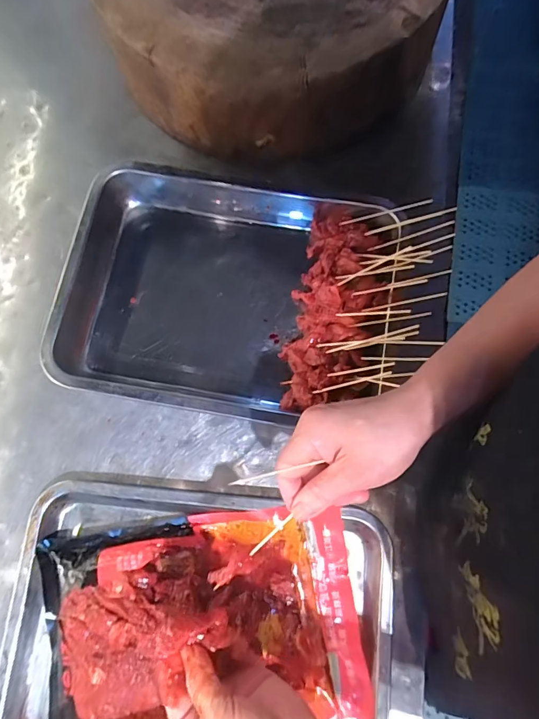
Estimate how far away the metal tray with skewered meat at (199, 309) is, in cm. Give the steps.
Edge pixels: (60, 279), (295, 323)
Real span ≈ 25.4 cm
Span in the image = sqrt((295 - 60)^2 + (323 - 279)^2) = 239 px
Focal length ≈ 420 px
Distance from the camera = focal length * real span / span in the image = 420 * 25.4 / 239 = 44.6 cm
